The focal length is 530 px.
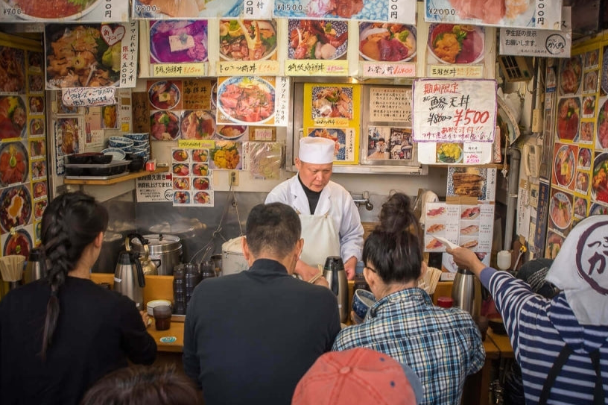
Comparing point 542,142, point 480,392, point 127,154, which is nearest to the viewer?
point 480,392

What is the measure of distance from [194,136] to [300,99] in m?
1.25

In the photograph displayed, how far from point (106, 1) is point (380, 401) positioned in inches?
114

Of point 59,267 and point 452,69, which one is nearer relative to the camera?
point 59,267

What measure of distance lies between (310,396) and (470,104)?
2949 millimetres

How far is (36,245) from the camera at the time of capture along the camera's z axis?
159 inches

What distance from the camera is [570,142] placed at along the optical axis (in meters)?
3.78

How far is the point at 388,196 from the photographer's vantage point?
5.74m

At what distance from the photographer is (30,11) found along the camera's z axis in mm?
3262

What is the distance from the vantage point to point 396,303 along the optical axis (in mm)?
2039

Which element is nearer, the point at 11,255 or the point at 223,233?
the point at 11,255

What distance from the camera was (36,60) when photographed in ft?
13.3

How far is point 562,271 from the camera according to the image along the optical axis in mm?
1887

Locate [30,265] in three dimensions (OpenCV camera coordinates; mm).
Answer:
(-1742, 404, 3463)

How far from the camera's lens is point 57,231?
2.26 meters

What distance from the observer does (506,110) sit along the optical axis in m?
4.87

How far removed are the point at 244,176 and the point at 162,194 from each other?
94 cm

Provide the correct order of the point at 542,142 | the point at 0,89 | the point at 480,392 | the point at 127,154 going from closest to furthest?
the point at 480,392, the point at 0,89, the point at 542,142, the point at 127,154

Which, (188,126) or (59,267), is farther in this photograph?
(188,126)

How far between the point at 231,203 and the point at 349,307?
2.80 meters

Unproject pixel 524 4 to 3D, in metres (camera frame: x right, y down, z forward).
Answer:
(1.28, -1.15, 3.06)

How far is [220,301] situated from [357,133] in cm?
363

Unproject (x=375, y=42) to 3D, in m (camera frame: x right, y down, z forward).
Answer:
(0.49, -1.09, 3.62)
